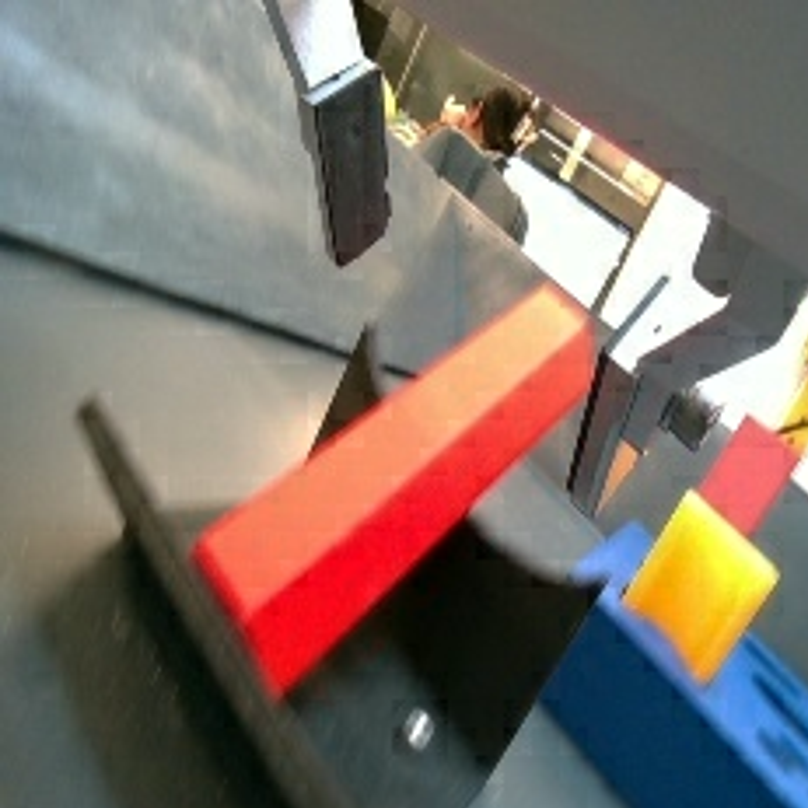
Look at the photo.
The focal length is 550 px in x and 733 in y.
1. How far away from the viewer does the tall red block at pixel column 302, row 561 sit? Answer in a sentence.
The tall red block at pixel column 302, row 561 sits about 0.14 m away.
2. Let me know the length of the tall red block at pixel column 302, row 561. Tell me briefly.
0.15 m or so.
